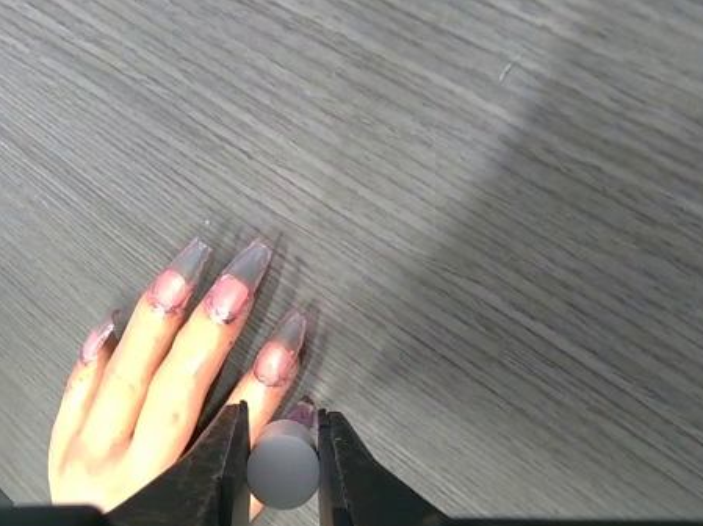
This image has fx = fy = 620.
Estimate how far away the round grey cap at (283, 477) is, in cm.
13.2
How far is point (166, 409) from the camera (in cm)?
18.3
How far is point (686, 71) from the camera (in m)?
0.101
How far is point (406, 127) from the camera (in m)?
0.132
